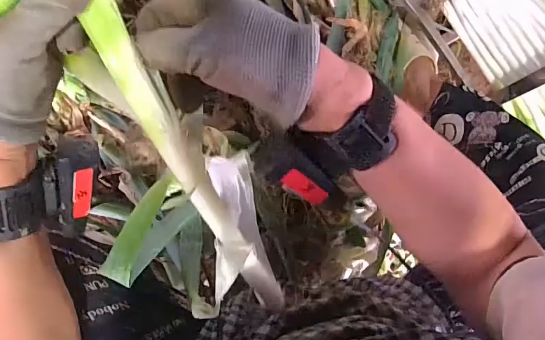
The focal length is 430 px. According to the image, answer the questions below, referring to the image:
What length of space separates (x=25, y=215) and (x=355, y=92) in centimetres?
21.6

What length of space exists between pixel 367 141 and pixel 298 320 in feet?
0.764

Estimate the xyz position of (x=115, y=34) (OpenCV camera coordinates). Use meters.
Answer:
(-0.086, -0.078, 0.224)

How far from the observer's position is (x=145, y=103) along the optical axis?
25.2cm

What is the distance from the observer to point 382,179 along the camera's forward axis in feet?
0.962

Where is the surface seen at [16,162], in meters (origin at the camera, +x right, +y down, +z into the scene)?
(-0.156, -0.007, 0.230)

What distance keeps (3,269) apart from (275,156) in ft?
0.631

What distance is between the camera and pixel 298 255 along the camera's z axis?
65.1cm

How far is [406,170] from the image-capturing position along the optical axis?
0.284 metres

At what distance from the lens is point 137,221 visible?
13.88 inches

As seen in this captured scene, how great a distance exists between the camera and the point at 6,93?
0.641 feet

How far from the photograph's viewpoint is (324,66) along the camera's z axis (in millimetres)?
248

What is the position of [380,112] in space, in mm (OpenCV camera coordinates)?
(68, -36, 263)

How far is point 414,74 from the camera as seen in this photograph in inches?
31.50

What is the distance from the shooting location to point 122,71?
0.236 metres
